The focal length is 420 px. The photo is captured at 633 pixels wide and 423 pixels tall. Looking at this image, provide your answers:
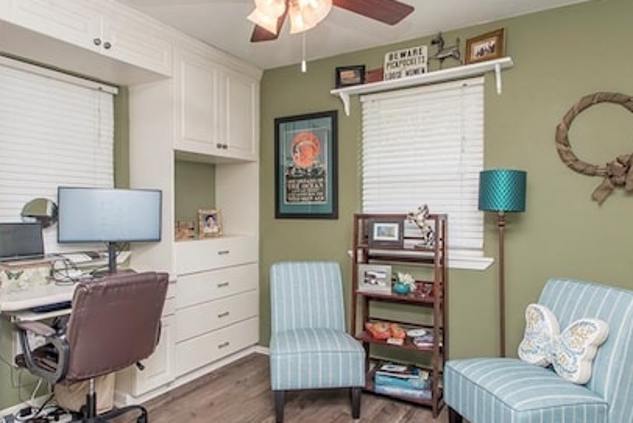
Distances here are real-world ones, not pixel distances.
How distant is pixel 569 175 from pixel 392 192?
112 centimetres

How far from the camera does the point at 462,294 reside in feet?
9.41

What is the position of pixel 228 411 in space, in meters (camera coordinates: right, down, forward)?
(-0.56, 1.26, 2.61)

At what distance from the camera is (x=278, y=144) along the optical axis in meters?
3.64

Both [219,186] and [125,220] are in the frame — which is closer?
[125,220]

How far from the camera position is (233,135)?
11.3 feet

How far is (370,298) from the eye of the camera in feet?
10.1

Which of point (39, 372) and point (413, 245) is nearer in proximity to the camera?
point (39, 372)

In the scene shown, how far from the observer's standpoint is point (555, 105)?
8.56ft

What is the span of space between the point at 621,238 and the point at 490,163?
833 mm

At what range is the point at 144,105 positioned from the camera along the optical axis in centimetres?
300

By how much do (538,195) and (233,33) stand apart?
89.5 inches

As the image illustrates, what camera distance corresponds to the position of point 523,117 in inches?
106

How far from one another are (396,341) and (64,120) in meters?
2.65

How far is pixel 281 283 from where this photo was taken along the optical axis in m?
2.91

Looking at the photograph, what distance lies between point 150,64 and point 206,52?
53cm

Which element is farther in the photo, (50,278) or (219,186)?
(219,186)

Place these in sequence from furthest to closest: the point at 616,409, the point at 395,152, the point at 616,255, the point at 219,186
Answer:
1. the point at 219,186
2. the point at 395,152
3. the point at 616,255
4. the point at 616,409

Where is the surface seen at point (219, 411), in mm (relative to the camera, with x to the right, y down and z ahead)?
(-616, 1256, 2611)

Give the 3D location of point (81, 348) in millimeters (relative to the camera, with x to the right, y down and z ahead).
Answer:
(-1081, 632, 1902)

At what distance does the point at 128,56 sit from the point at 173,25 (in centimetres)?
42

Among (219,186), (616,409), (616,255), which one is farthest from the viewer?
(219,186)

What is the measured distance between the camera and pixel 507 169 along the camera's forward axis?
2687 mm
